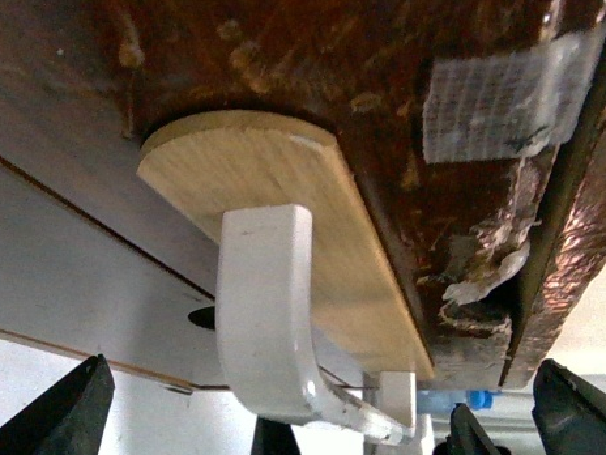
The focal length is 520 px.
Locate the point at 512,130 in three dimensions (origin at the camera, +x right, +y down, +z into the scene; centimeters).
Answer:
(2.5, -1.2, 6.5)

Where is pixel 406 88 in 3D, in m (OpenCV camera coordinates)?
(0.011, -0.015, 0.059)

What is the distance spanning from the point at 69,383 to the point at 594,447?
0.283ft

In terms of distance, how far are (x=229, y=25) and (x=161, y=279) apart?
83 millimetres

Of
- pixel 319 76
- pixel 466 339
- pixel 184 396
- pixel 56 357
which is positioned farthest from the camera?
pixel 184 396

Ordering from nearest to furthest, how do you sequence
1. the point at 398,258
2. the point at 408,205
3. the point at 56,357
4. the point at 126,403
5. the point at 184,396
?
the point at 408,205
the point at 398,258
the point at 56,357
the point at 126,403
the point at 184,396

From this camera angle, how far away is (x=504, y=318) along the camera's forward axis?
0.491 ft

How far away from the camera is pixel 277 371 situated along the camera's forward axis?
0.239 feet

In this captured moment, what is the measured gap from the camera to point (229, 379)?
0.077m

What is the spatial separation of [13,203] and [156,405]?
24.2 cm

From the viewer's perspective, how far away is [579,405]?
0.286 ft

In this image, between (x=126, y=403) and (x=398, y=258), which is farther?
(x=126, y=403)

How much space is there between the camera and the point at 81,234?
0.098 meters

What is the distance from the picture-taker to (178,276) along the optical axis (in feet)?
0.395

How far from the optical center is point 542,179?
0.078m

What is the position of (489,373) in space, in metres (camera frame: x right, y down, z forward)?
(0.078, 0.062, 0.222)

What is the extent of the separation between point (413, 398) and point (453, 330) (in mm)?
62

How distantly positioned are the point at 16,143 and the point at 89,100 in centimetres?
1.7

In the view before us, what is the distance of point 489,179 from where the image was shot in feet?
0.248

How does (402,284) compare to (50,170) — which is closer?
(50,170)

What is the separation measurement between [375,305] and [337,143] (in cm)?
6.1

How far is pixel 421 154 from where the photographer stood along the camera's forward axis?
70 mm

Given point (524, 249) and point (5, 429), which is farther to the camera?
point (524, 249)
